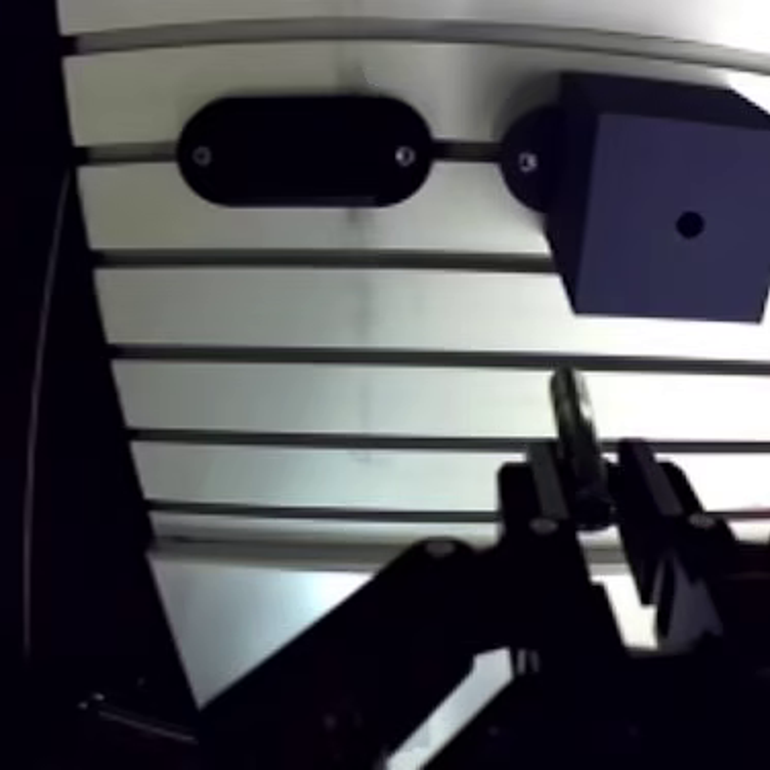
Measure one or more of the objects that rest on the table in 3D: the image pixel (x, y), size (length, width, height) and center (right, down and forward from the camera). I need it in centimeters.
- black oval plate: [308, 150]; [10.2, 3.9, 1.9]; [-3.3, -9.5, 30.4] cm

